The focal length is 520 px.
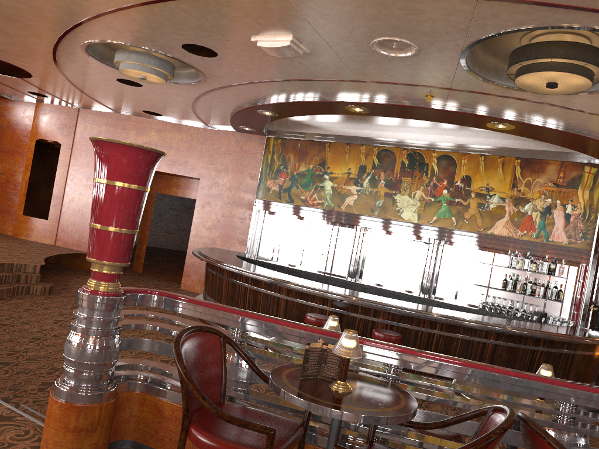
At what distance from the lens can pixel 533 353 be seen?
21.5 feet

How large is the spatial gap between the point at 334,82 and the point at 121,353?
4.08 meters

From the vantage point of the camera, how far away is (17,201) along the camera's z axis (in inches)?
478

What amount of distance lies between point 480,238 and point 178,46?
18.5 ft

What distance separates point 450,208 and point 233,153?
468cm

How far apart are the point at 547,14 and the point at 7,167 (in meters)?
12.2

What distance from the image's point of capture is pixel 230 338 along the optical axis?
2.63 m

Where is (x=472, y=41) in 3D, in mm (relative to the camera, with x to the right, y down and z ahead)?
(1483, -1636, 4451)

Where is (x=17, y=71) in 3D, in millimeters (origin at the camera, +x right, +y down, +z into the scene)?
(-5725, -3255, 10542)

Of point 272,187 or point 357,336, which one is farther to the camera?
point 272,187

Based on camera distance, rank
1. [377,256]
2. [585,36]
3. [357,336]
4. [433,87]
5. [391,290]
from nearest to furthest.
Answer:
[357,336], [585,36], [433,87], [391,290], [377,256]

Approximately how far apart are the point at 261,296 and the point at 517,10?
487 cm

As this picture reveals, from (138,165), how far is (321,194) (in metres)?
7.76

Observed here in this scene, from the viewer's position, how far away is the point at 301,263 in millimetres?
10550

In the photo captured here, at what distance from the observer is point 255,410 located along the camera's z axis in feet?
8.29

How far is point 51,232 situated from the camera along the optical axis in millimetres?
11761

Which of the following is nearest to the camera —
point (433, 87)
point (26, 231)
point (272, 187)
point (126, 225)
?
point (126, 225)

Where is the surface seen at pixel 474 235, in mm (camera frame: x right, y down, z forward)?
(2939, 71, 8729)

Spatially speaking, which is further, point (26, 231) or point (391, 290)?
point (26, 231)

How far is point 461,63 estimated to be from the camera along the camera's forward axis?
4983 mm

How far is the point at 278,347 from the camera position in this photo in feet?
8.75

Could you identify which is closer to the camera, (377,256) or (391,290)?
(391,290)

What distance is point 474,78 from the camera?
5.36 metres
